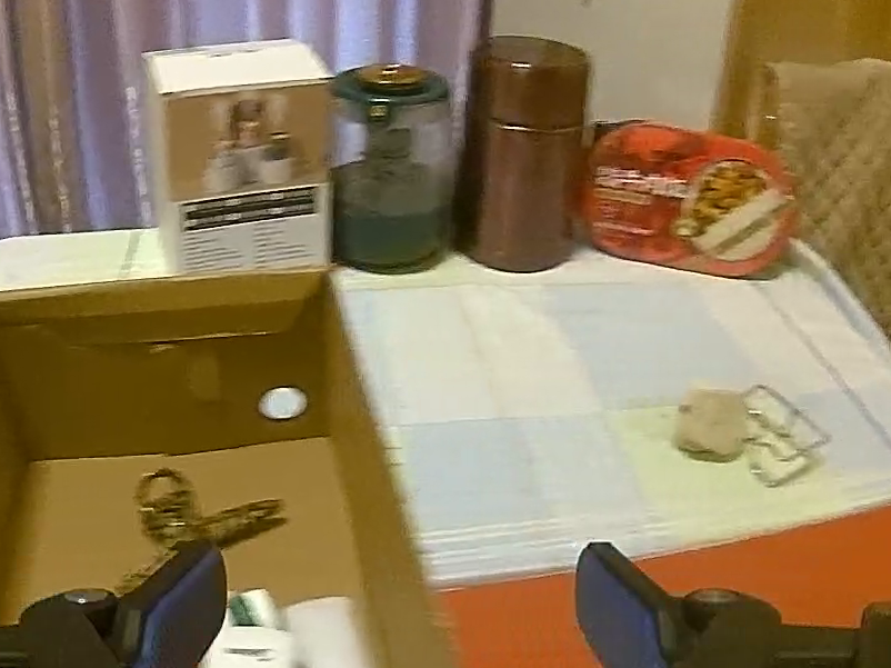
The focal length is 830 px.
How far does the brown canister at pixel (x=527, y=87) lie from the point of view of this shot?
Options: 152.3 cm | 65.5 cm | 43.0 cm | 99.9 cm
65.5 cm
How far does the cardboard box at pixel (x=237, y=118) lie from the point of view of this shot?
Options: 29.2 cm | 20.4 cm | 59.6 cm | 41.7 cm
59.6 cm
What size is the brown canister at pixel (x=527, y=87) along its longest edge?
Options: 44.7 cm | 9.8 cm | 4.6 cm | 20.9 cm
20.9 cm
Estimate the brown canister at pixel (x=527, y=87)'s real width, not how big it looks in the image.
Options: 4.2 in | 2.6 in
4.2 in
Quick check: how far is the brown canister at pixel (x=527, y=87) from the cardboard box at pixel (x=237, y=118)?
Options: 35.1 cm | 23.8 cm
23.8 cm
